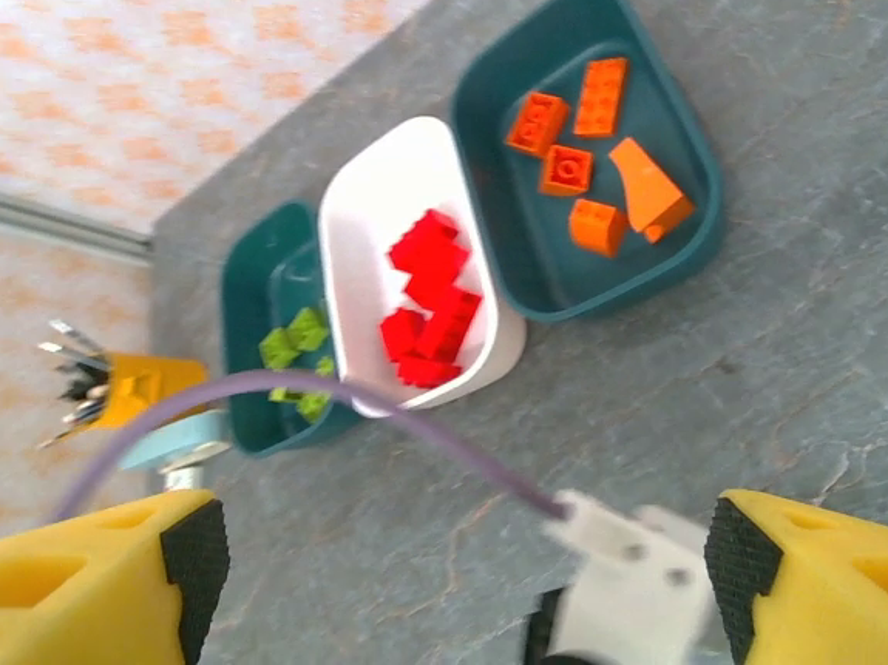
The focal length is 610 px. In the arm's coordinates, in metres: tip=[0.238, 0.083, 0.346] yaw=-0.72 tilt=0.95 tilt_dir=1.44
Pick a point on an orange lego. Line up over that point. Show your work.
Orange lego: pixel (541, 118)
Where the gripper would land: (823, 480)
Error right in the picture ≈ -0.159 m
Error up in the picture ≈ 0.286 m
Picture right, in the arm's axes = (cos(yaw), sin(yaw)) = (cos(-0.72), sin(-0.72)) = (0.752, -0.659)
Picture up, in the arm's axes = (-sin(yaw), cos(yaw)) = (0.659, 0.752)
Move = error right × picture right + error up × picture up = -0.159 × (0.752, -0.659) + 0.286 × (0.659, 0.752) = (0.069, 0.320) m
Target = tip + move = (0.238, 0.083) + (0.069, 0.320) = (0.307, 0.403) m
Distance to move = √(0.069² + 0.320²) = 0.327 m
Already lined up (within 0.02 m)? 0.327 ≥ 0.02, so no
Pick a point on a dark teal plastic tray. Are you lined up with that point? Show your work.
Dark teal plastic tray: pixel (552, 280)
Where the gripper would land: (823, 480)
Error right in the picture ≈ -0.166 m
Error up in the picture ≈ 0.152 m
Picture right, in the arm's axes = (cos(yaw), sin(yaw)) = (cos(-0.72), sin(-0.72)) = (0.752, -0.659)
Picture up, in the arm's axes = (-sin(yaw), cos(yaw)) = (0.659, 0.752)
Move = error right × picture right + error up × picture up = -0.166 × (0.752, -0.659) + 0.152 × (0.659, 0.752) = (-0.025, 0.224) m
Target = tip + move = (0.238, 0.083) + (-0.025, 0.224) = (0.213, 0.307) m
Distance to move = √((-0.025)² + 0.224²) = 0.225 m
Lined up (within 0.02 m)? 0.225 ≥ 0.02, so no
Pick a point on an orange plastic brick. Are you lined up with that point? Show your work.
Orange plastic brick: pixel (603, 87)
Where the gripper would land: (823, 480)
Error right in the picture ≈ -0.107 m
Error up in the picture ≈ 0.300 m
Picture right, in the arm's axes = (cos(yaw), sin(yaw)) = (cos(-0.72), sin(-0.72)) = (0.752, -0.659)
Picture up, in the arm's axes = (-sin(yaw), cos(yaw)) = (0.659, 0.752)
Move = error right × picture right + error up × picture up = -0.107 × (0.752, -0.659) + 0.300 × (0.659, 0.752) = (0.117, 0.296) m
Target = tip + move = (0.238, 0.083) + (0.117, 0.296) = (0.355, 0.379) m
Distance to move = √(0.117² + 0.296²) = 0.318 m
Lined up (within 0.02 m)? 0.318 ≥ 0.02, so no
